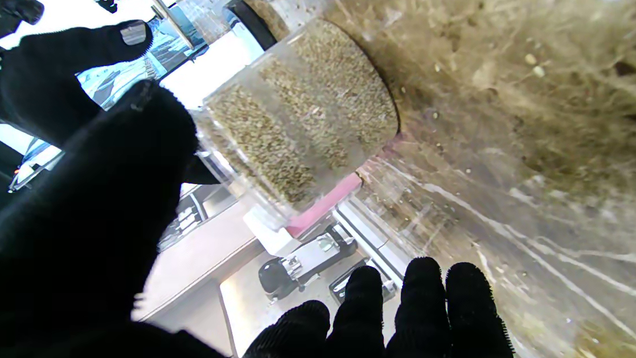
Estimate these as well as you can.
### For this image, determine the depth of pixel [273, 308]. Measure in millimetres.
Its depth is about 628 millimetres.

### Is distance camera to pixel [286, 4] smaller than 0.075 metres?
no

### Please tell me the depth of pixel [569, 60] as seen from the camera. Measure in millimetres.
73 millimetres.

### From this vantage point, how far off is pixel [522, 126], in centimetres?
Depth: 10 centimetres.

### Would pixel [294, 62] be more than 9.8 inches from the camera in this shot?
no

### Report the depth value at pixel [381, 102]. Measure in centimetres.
Pixel [381, 102] sits about 15 centimetres away.

